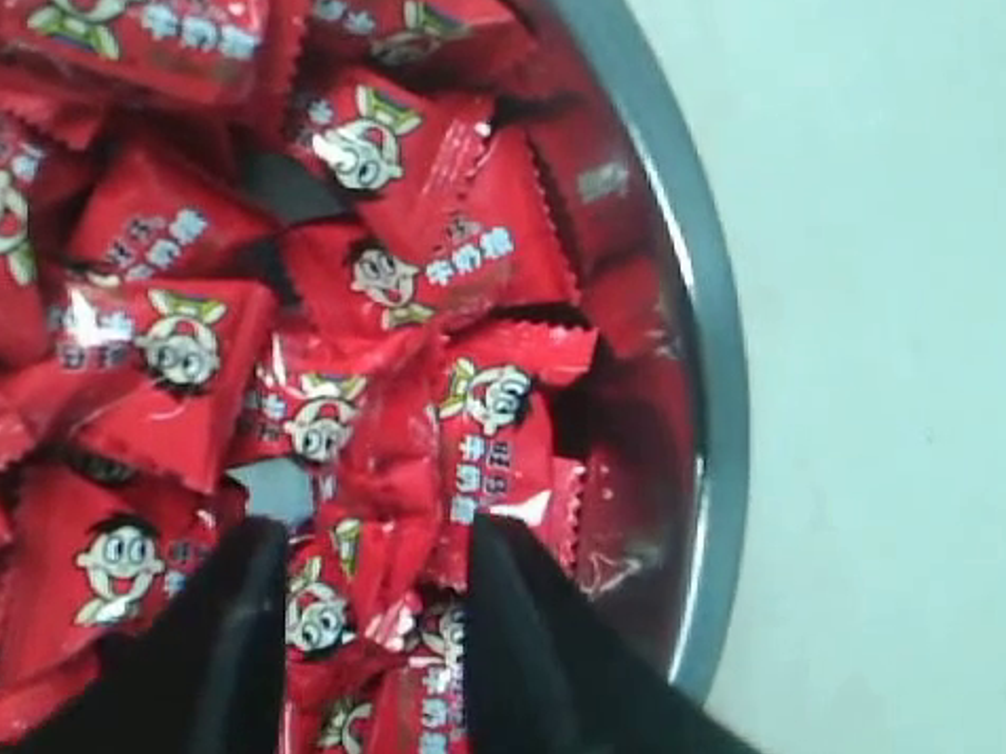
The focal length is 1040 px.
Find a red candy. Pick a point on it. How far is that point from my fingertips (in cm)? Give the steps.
Where the fingertips would meet: pixel (381, 588), depth: about 12.0 cm
Red candy: pixel (400, 151), depth: about 15.1 cm
Forward = object depth - fingertip depth = 15.1 - 12.0 = 3.1 cm
Right of the fingertips: about 0.3 cm
Down from the fingertips: about -5.5 cm
Straight-line distance = sqrt(forward^2 + right^2 + down^2) = sqrt(3.1^2 + 0.3^2 + (-5.5)^2) = 6.3 cm
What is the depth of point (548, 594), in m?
0.096
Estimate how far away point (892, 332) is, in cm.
19.4
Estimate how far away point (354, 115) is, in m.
0.149
